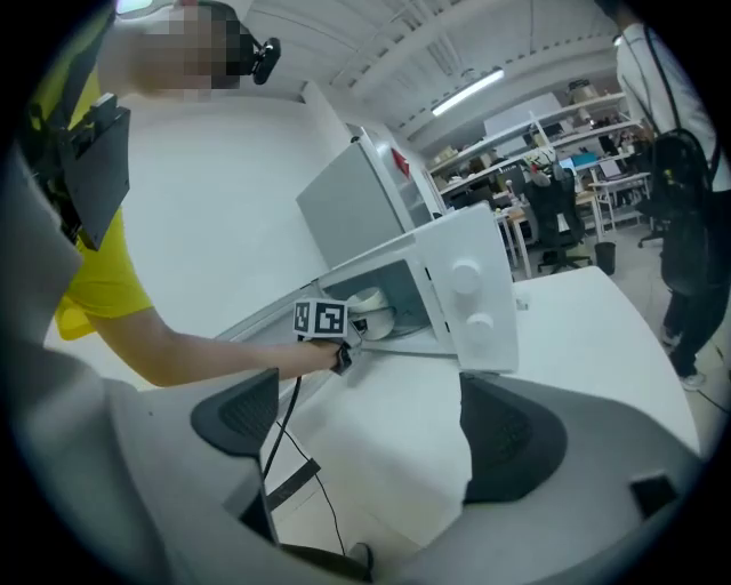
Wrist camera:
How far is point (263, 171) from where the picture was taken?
35.2 inches, roughly.
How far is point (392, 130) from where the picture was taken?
98.1 inches, roughly.
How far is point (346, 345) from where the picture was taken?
11.8 inches, roughly.
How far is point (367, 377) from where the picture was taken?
15.7 inches, roughly.
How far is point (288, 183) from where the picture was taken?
39.9 inches, roughly.
